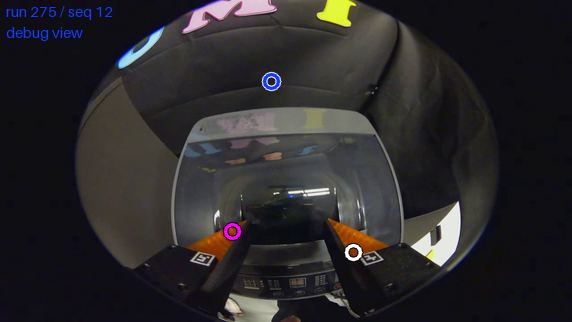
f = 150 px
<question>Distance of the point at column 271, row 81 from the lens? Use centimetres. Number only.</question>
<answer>49.7</answer>
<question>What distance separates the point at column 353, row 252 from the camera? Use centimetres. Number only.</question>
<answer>8.6</answer>
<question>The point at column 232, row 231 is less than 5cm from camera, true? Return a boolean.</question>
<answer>false</answer>
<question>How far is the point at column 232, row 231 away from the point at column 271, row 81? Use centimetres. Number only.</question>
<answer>60.2</answer>
